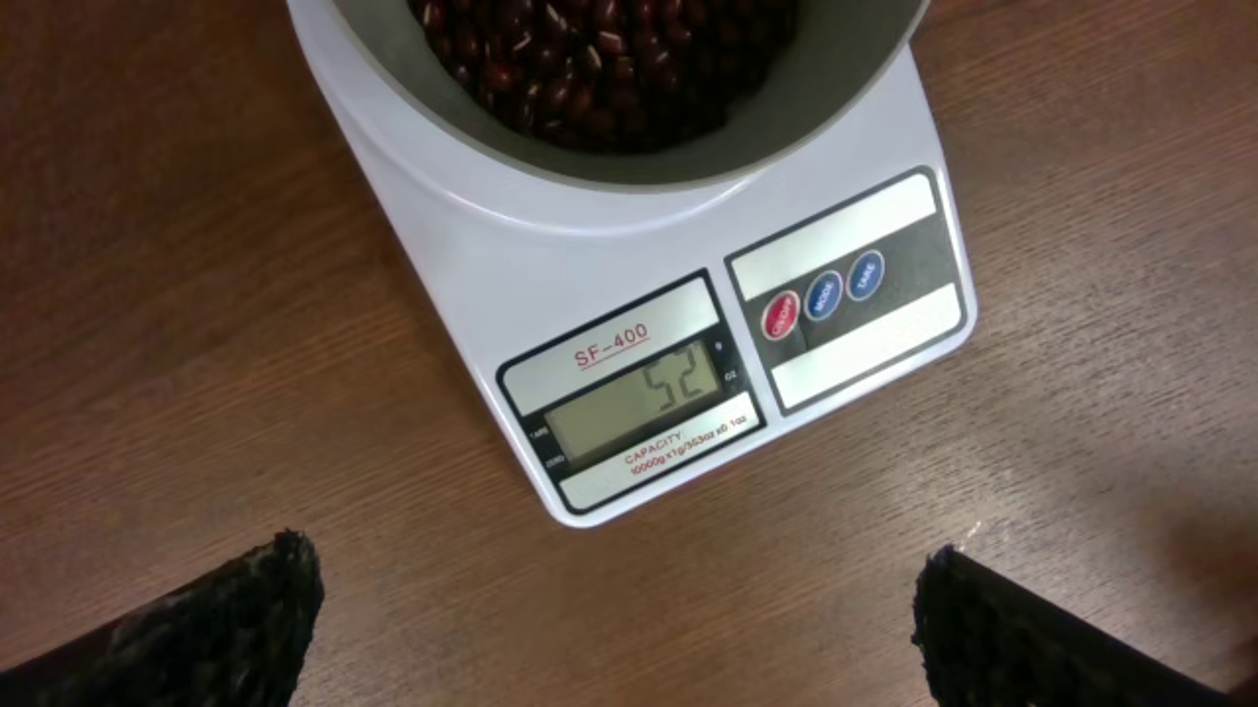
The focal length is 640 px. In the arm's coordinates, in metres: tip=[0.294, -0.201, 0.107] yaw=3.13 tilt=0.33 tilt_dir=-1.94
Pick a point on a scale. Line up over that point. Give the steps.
Scale: at (675, 321)
Where the gripper would land: (588, 419)
Error right in the image: about 0.026 m
Error up in the image: about 0.030 m
Image right, in the arm's axes = (cos(yaw), sin(yaw)) = (cos(3.13), sin(3.13)) = (-1.000, 0.012)
Image up, in the arm's axes = (-sin(yaw), cos(yaw)) = (-0.012, -1.000)
Move = error right * image right + error up * image up = 0.026 * (-1.000, 0.012) + 0.030 * (-0.012, -1.000) = (-0.026, -0.030) m
New position = tip + move = (0.294, -0.201) + (-0.026, -0.030) = (0.268, -0.231) m
Distance to move = sqrt((-0.026)^2 + (-0.030)^2) = 0.040 m
Lined up before moving (within 0.02 m)? 0.040 >= 0.02, so no
